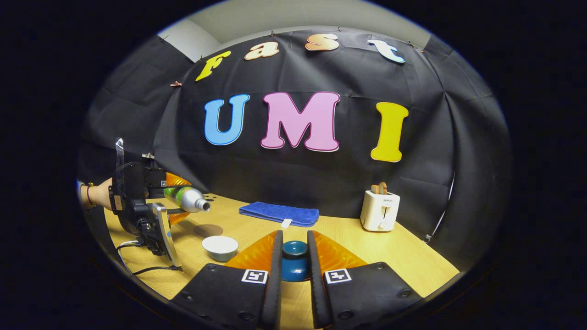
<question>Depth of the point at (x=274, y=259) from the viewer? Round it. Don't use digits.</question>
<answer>nine centimetres</answer>
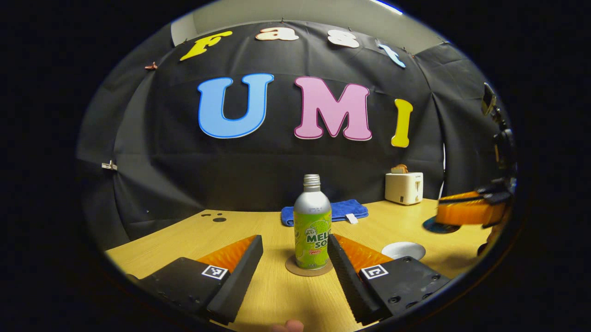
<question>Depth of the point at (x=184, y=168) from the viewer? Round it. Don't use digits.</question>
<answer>forty-seven centimetres</answer>
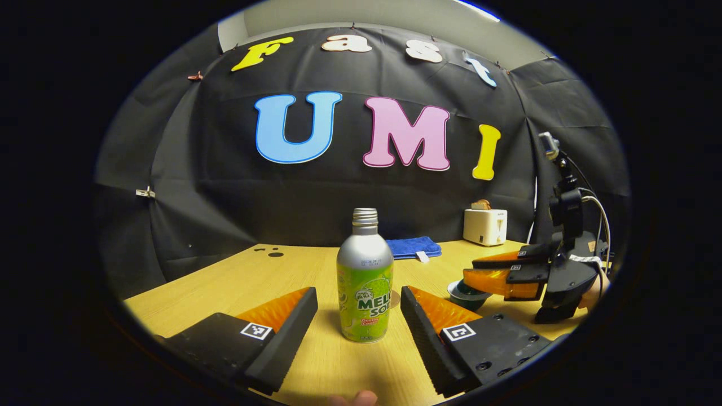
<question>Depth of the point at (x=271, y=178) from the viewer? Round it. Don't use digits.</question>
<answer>fifty-three centimetres</answer>
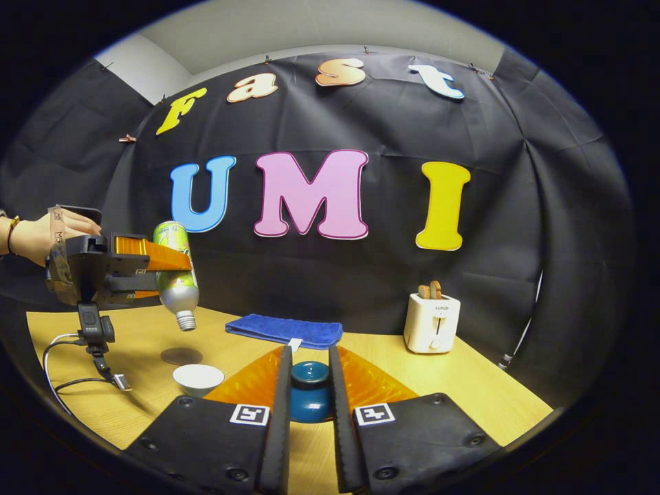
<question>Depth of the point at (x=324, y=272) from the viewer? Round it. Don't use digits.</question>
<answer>seventy-one centimetres</answer>
